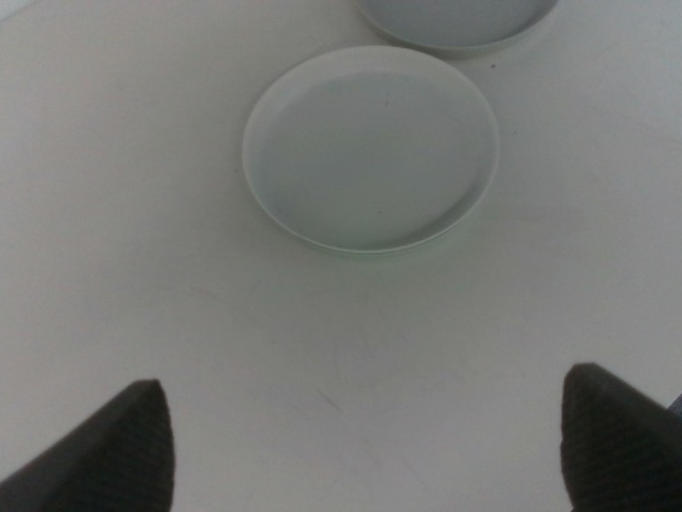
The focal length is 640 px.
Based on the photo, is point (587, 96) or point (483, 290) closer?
point (483, 290)

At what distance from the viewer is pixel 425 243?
18.28 inches

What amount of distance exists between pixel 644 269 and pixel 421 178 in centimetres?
16.9

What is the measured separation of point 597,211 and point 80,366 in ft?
1.244

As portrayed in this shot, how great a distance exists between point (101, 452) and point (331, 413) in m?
0.329

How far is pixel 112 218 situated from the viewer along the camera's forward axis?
0.491 m

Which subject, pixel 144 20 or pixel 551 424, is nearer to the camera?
pixel 551 424

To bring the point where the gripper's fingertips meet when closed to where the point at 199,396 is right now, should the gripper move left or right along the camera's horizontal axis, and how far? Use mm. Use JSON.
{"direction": "left", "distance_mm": 98}

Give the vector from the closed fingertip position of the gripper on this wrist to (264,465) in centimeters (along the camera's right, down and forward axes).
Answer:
(-5.2, 9.8, 27.8)

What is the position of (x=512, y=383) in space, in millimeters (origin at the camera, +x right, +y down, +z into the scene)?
(110, 82, 412)

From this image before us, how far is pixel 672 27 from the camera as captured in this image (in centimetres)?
55.9

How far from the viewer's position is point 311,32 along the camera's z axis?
58.6 cm

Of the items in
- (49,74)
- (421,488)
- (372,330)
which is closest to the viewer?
(421,488)

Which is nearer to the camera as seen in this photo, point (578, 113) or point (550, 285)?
point (550, 285)

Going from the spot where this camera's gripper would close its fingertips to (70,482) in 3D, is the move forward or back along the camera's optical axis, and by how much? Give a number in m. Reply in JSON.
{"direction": "back", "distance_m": 0.036}

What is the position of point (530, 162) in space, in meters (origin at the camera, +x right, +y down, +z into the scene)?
(0.147, -0.072, 0.497)

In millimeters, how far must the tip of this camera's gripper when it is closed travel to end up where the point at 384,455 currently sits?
292

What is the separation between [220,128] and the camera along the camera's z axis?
53.1cm

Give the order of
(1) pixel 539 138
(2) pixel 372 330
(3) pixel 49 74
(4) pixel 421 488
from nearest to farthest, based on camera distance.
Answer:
(4) pixel 421 488
(2) pixel 372 330
(1) pixel 539 138
(3) pixel 49 74

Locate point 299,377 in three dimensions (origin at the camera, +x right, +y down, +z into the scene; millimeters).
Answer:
(-28, 80, 424)

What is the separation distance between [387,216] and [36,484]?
0.398 metres

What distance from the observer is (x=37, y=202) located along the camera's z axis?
50.2 cm

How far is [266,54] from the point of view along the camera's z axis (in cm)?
57.6

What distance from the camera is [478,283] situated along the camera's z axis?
17.66 inches

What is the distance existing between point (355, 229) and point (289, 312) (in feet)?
0.252

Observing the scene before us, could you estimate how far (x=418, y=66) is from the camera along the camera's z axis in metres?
0.541
